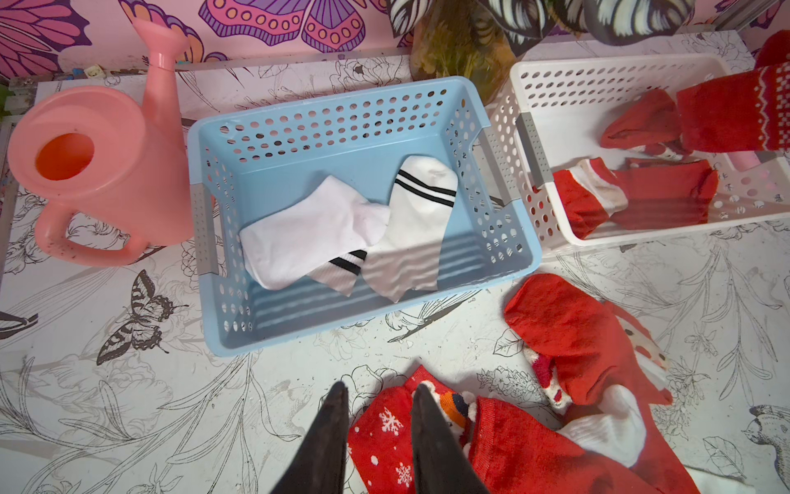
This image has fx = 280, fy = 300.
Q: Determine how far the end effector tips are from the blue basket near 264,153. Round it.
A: Estimated at 31 centimetres.
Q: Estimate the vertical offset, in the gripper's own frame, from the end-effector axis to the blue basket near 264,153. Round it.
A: The TCP, moving up or down in the end effector's frame to center on the blue basket near 264,153, needs to go 3 centimetres up.
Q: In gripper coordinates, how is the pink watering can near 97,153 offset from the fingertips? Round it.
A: Roughly 22 centimetres to the left, 5 centimetres up and 15 centimetres forward.
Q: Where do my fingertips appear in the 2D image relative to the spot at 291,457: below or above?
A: The fingertips appear above the spot at 291,457 in the 2D image.
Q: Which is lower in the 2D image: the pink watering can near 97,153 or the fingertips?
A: The fingertips are lower in the 2D image.
